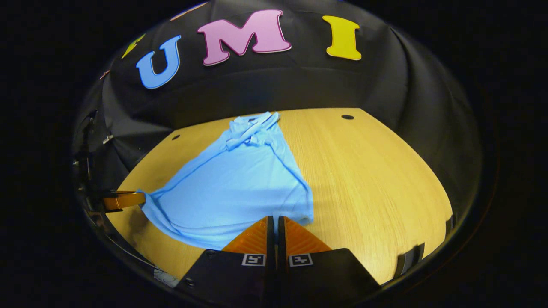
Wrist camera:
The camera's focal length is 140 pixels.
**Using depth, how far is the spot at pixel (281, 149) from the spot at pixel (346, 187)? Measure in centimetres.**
~20.2 centimetres

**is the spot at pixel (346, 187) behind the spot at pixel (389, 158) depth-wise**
no

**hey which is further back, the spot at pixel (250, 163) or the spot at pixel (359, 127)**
the spot at pixel (359, 127)

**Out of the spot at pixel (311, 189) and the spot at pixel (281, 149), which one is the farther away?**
the spot at pixel (281, 149)

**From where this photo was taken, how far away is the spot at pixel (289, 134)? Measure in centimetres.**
~43.3 centimetres

